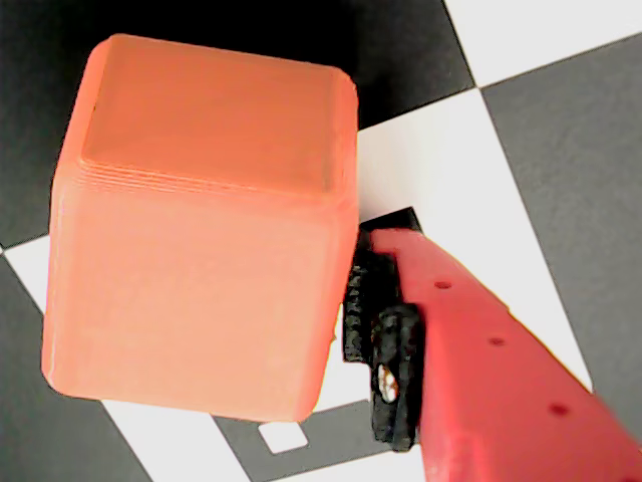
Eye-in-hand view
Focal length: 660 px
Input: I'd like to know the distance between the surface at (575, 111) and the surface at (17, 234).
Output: About 5.7 cm, straight-line.
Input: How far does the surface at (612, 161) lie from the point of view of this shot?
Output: It's roughly 6.4 cm from the lens.
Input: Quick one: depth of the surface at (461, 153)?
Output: Roughly 6.3 cm from the viewpoint.
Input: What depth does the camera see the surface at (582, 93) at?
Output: Its depth is about 6.1 cm.
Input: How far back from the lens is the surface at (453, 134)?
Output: I'd say 6.2 cm.
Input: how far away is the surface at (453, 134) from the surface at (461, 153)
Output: 0.2 cm
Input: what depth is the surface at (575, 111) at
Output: It's roughly 6.1 cm from the lens.
